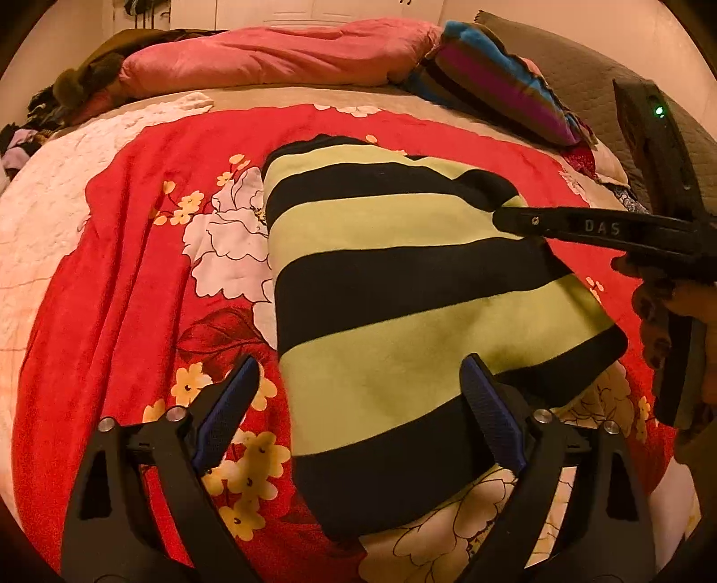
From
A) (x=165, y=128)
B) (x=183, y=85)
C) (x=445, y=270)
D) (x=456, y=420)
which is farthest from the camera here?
(x=183, y=85)

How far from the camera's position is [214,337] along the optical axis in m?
0.150

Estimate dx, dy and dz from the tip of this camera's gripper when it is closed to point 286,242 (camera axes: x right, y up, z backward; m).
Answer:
(-0.036, 0.057, -0.004)

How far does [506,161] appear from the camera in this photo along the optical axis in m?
0.396

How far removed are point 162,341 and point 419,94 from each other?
831 millimetres

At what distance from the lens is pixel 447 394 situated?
10.1 centimetres

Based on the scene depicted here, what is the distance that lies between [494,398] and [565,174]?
635 millimetres

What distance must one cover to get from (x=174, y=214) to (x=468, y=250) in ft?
0.791

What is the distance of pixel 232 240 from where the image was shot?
0.198m

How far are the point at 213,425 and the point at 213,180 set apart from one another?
24.9 cm

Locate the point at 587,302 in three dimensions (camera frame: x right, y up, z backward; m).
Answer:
(0.146, -0.010, -0.131)

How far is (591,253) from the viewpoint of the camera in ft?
0.943

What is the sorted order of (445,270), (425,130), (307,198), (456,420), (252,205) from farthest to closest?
(425,130) → (252,205) → (307,198) → (445,270) → (456,420)

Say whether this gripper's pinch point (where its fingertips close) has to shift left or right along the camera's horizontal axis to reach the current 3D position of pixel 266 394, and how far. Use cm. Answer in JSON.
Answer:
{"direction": "left", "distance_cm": 4.9}

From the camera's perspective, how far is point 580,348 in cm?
11.7

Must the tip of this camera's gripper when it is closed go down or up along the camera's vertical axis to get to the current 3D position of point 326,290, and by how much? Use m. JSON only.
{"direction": "up", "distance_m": 0.033}

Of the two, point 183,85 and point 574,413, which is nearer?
point 574,413

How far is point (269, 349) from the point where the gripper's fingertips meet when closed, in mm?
56

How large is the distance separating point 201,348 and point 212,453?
9.5cm

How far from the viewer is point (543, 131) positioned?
0.576 metres

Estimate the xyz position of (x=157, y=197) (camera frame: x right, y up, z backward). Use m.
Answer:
(-0.195, 0.086, -0.206)

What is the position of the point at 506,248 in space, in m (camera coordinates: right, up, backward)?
(0.085, 0.022, -0.143)

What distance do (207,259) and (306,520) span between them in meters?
0.181

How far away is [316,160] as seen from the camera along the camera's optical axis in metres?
0.180

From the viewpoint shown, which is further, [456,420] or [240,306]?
[240,306]

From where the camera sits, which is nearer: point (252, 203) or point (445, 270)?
point (445, 270)

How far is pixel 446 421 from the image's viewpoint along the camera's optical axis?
3.76 inches
